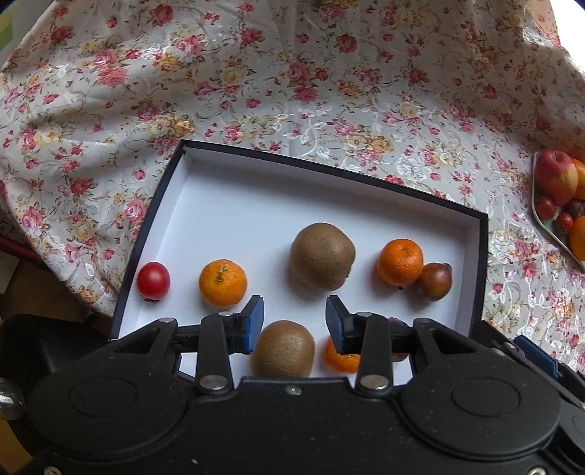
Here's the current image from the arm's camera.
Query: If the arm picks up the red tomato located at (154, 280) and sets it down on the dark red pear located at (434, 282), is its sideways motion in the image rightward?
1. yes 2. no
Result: 1.
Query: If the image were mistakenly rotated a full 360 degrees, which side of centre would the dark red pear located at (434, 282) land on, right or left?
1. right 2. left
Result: 1.
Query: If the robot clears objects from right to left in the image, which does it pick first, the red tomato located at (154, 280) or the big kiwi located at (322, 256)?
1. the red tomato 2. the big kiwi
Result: 2.
